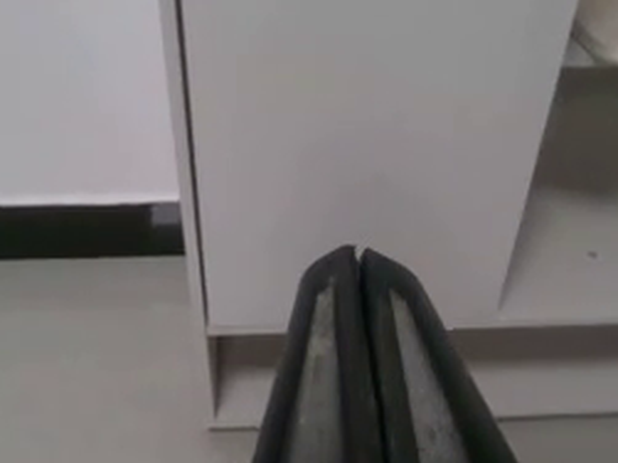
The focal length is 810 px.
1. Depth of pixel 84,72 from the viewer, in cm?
90.0 cm
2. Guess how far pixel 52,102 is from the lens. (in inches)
36.2 in
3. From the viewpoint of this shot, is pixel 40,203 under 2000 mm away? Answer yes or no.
yes
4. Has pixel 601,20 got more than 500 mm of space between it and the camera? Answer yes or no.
yes
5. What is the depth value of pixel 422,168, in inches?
25.4 in
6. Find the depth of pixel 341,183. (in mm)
645 mm
